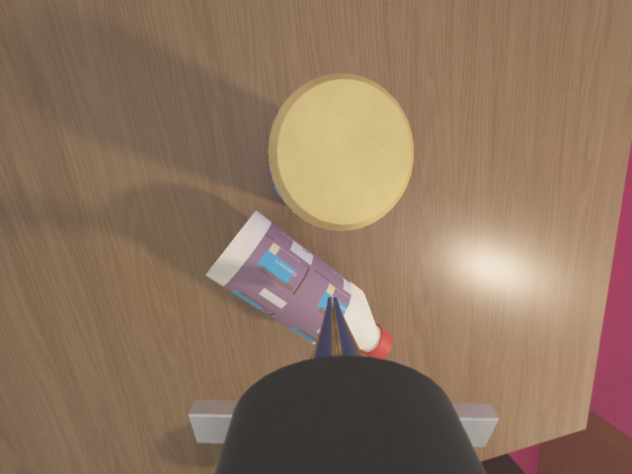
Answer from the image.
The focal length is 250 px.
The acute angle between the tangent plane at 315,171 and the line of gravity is 90 degrees.
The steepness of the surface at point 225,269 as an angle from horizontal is 19 degrees.
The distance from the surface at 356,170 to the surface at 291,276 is 9.1 centimeters.
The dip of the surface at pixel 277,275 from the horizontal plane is 14 degrees.
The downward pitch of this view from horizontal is 75 degrees.
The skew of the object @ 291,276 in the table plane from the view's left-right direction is 39 degrees.
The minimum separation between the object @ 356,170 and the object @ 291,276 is 1.8 centimeters.
